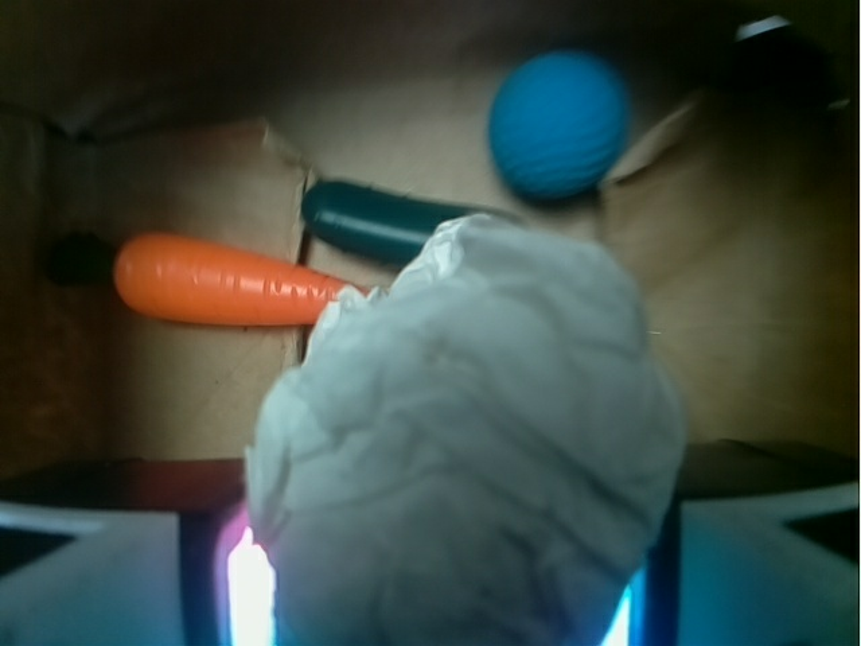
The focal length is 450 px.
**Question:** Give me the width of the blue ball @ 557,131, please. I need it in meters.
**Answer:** For the blue ball @ 557,131, the width is 0.038m.

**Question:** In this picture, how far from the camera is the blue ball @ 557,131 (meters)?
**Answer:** The blue ball @ 557,131 is at a depth of 0.118m.

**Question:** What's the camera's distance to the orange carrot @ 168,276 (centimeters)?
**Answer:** The orange carrot @ 168,276 lies at roughly 14.0cm from the camera.

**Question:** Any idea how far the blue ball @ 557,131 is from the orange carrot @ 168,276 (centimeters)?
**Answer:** The actual distance between the blue ball @ 557,131 and the orange carrot @ 168,276 is close to 12.5cm.

